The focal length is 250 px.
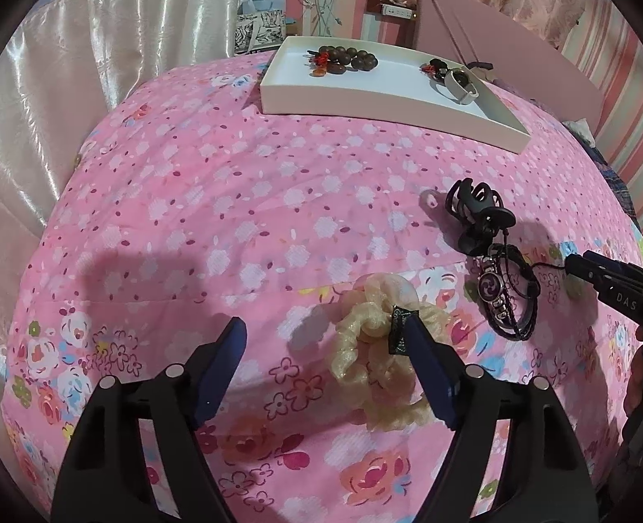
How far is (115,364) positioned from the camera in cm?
11.2

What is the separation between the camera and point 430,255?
0.164m

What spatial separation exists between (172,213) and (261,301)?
98mm

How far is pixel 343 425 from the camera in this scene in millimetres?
113

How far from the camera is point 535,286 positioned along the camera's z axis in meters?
0.149

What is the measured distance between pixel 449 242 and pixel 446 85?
0.941 feet

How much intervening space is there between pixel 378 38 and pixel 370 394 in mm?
1451

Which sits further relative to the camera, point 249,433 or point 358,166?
point 358,166

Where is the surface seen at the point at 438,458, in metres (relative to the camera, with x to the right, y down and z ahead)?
(0.067, 0.114, 0.102)

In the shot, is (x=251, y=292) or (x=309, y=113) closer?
(x=251, y=292)

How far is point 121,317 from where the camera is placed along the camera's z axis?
0.414 feet

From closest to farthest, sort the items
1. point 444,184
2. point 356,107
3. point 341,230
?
point 341,230
point 444,184
point 356,107

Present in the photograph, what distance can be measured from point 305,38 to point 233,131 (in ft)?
0.915

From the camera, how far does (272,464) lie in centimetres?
10.1

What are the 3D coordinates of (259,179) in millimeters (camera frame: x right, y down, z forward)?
(-48, -63, 186)

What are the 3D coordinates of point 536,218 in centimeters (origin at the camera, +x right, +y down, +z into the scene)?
(22.2, -4.3, 19.2)

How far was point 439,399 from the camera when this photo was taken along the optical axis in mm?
71

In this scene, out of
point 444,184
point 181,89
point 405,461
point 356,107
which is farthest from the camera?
point 181,89

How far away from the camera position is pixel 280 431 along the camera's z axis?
0.359 feet

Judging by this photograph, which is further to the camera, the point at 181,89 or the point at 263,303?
the point at 181,89

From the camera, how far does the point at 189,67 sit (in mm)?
314

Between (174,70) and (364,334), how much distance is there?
1.704 ft

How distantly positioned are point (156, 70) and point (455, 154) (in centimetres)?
59.9
